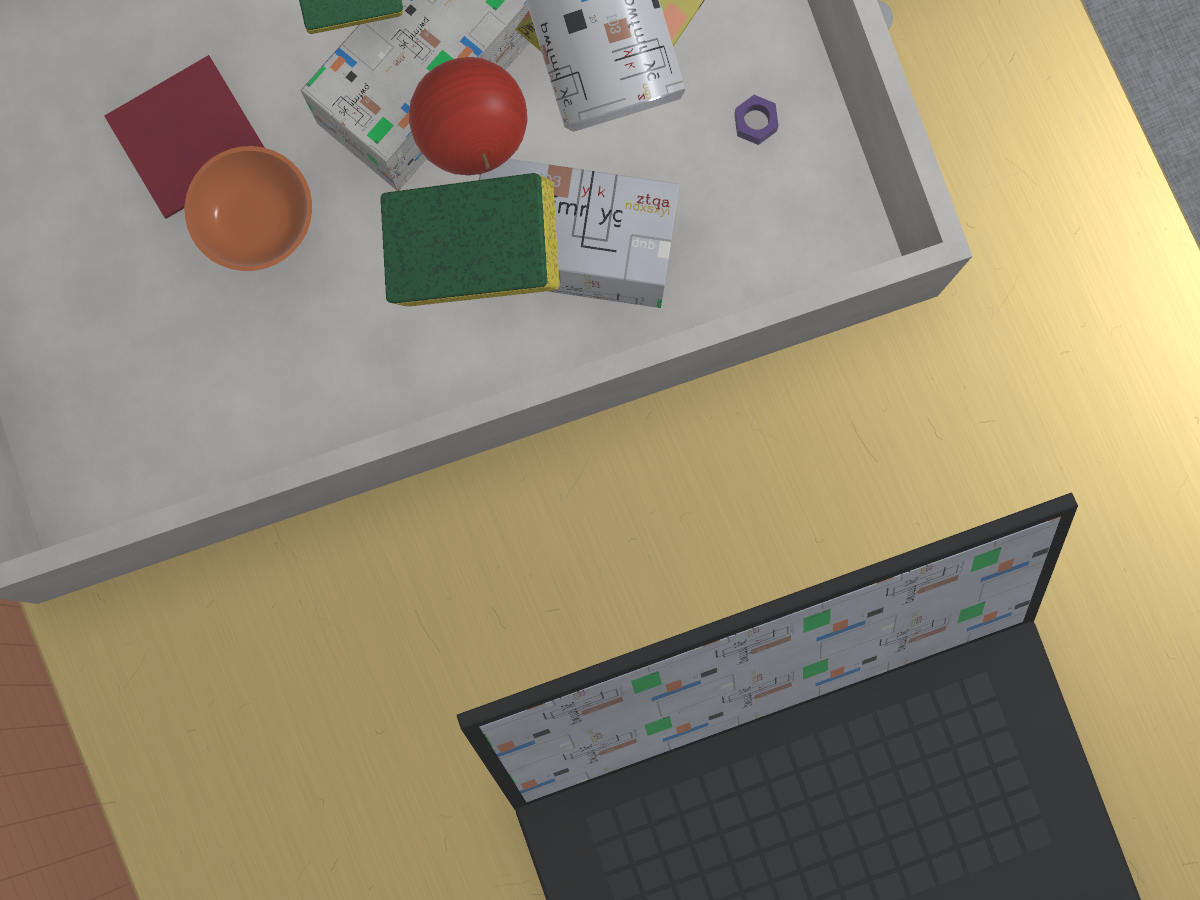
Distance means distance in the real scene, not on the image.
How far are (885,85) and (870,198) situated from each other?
12.3 centimetres

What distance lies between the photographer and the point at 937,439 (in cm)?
125.3

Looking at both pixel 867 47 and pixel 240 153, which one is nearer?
pixel 867 47

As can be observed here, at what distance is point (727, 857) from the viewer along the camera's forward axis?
3.974ft

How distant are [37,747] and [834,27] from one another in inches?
28.66

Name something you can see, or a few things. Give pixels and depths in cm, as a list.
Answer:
- bowl (248, 208): 126.3 cm
- tile (180, 130): 126.8 cm

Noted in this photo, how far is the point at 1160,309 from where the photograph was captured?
49.71 inches

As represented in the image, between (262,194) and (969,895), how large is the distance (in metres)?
0.62

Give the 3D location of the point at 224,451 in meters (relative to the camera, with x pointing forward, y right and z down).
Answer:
(1.249, -0.237, 0.001)

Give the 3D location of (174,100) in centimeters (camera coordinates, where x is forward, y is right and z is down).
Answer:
(127.0, -27.3, -22.4)

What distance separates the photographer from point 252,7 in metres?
1.28

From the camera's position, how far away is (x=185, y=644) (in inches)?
48.75

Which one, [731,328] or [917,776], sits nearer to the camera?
[731,328]

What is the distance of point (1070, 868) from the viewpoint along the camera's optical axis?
1210mm

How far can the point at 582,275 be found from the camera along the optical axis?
1194mm

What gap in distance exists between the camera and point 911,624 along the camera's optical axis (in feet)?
3.73

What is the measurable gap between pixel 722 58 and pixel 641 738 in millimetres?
441
